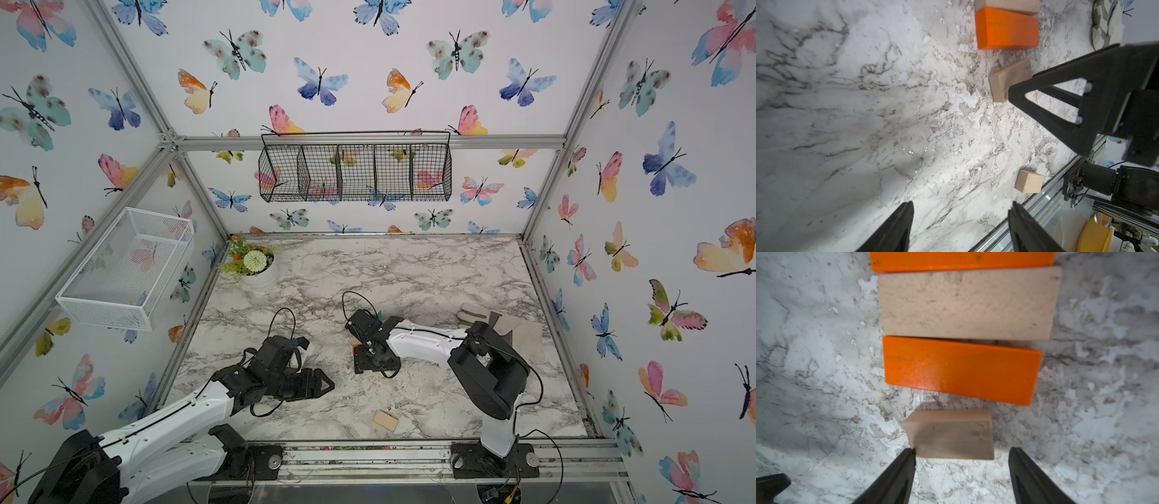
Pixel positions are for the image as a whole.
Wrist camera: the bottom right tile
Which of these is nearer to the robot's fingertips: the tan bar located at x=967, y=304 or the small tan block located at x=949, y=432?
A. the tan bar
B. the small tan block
B
